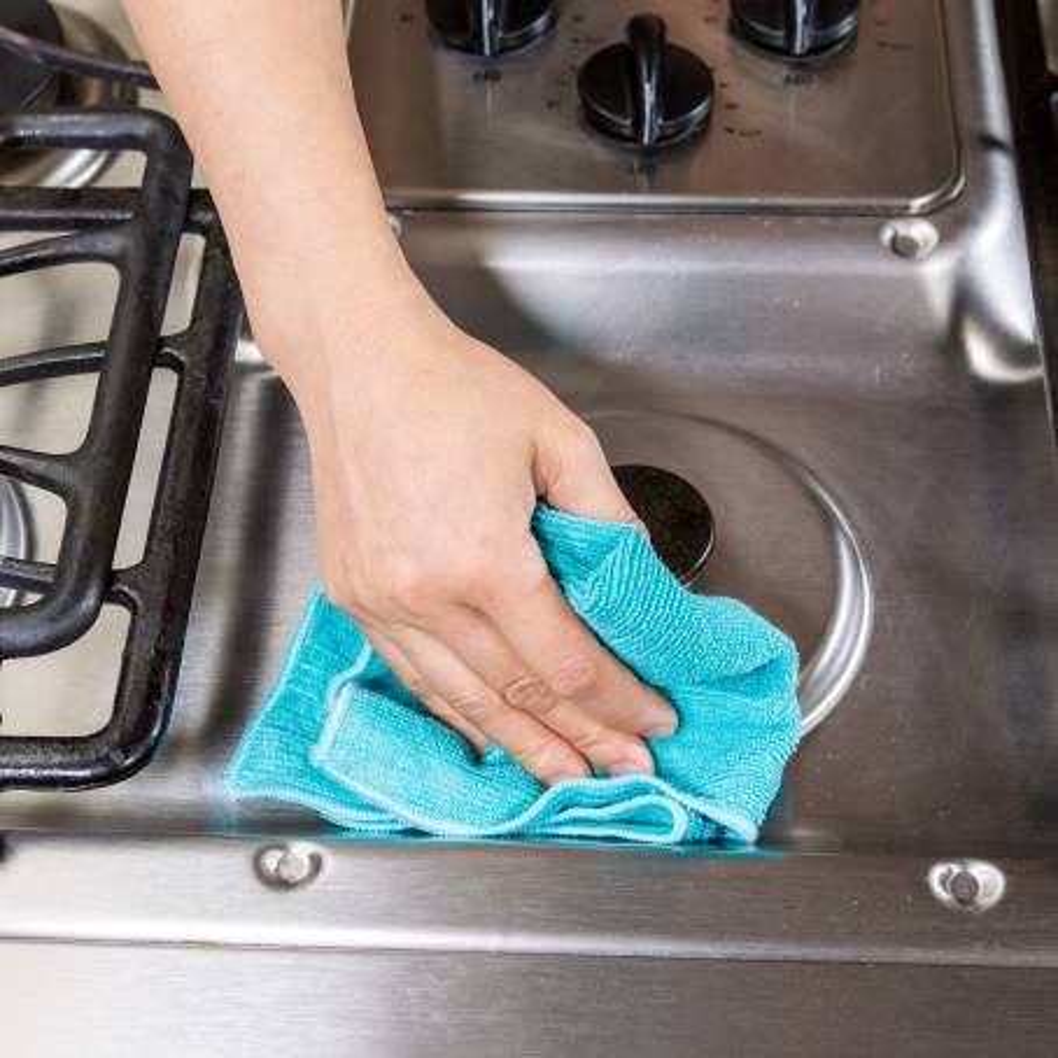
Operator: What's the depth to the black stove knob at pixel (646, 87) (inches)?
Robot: 33.3
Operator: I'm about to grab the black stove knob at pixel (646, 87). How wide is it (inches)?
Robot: 1.9
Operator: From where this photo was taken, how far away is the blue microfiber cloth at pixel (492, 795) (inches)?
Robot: 28.6
